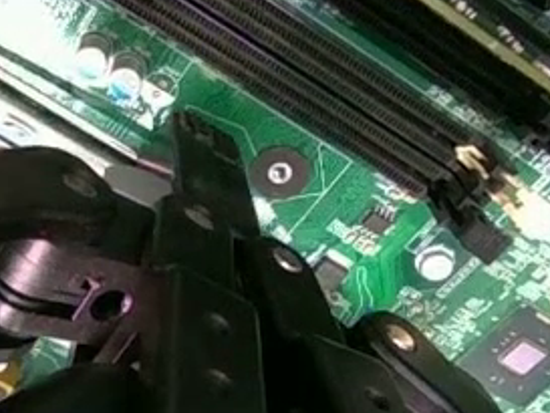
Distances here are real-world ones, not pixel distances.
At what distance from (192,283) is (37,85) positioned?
0.07 meters

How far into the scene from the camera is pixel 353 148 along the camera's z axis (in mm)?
159

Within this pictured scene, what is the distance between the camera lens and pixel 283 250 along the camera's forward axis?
134 mm

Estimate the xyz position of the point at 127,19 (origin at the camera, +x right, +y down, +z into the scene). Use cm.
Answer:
(-2.7, -3.5, 14.6)

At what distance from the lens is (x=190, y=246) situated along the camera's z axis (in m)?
0.11

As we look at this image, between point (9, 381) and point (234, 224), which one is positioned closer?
point (234, 224)

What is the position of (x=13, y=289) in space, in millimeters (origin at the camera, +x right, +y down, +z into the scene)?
(-37, 12, 108)

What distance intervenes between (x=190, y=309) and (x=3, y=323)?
33 millimetres

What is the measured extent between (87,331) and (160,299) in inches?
0.99

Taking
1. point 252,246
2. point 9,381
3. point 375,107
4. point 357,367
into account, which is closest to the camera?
point 357,367

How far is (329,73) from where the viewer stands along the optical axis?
0.15m

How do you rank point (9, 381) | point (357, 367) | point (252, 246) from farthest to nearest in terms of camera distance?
point (9, 381), point (252, 246), point (357, 367)

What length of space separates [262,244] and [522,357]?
3.33 inches

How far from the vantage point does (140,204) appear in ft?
0.41

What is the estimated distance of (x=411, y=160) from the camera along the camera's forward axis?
0.16m

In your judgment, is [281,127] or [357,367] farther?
[281,127]

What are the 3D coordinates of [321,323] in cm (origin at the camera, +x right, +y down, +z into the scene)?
(0.6, 1.7, 11.9)

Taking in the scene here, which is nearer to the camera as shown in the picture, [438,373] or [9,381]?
[438,373]

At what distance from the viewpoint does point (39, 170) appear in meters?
0.11

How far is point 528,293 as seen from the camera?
7.12 inches

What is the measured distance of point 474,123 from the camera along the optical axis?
0.526ft

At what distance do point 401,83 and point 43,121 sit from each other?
0.223 ft

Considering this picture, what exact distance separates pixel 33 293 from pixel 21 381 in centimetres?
8.3
